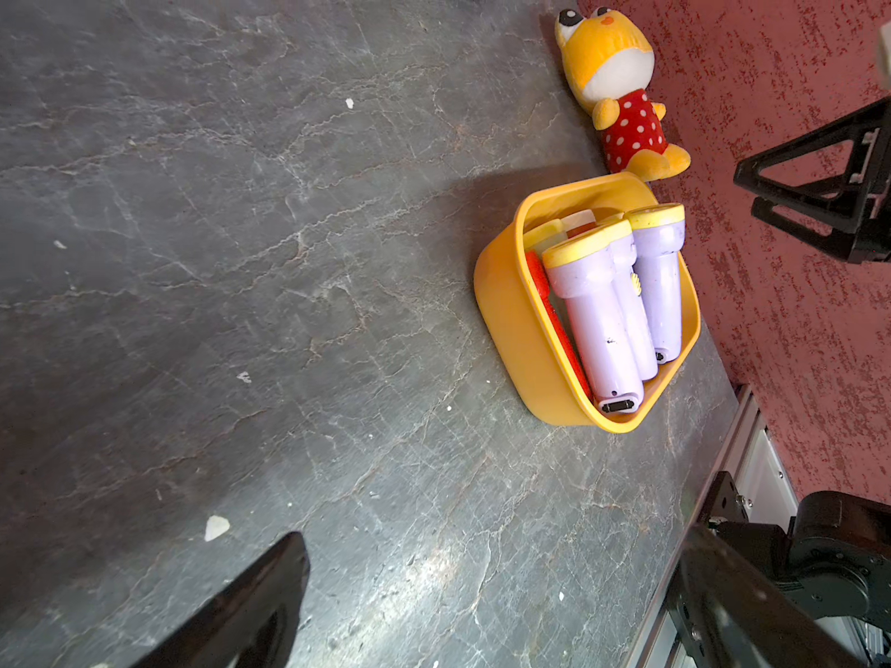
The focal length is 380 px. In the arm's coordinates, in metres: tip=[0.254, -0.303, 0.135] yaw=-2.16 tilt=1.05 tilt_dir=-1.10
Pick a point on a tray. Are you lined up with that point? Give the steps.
Tray: at (508, 326)
Spot straight below the gripper: (332, 525)
Gap right in the picture ~ 0.088 m
Gap up in the picture ~ 0.112 m
Picture right, in the arm's axes = (cos(yaw), sin(yaw)) = (cos(-2.16), sin(-2.16)) = (-0.556, -0.831)
Picture up, in the arm's axes = (-sin(yaw), cos(yaw)) = (0.831, -0.556)
Move = gap right * picture right + gap up * picture up = 0.088 * (-0.556, -0.831) + 0.112 * (0.831, -0.556) = (0.044, -0.135) m
Target = tip + move = (0.254, -0.303) + (0.044, -0.135) = (0.298, -0.438) m
Length of the move = sqrt(0.044**2 + (-0.135)**2) = 0.142 m
Lined up (within 0.02 m)? 0.142 >= 0.02, so no
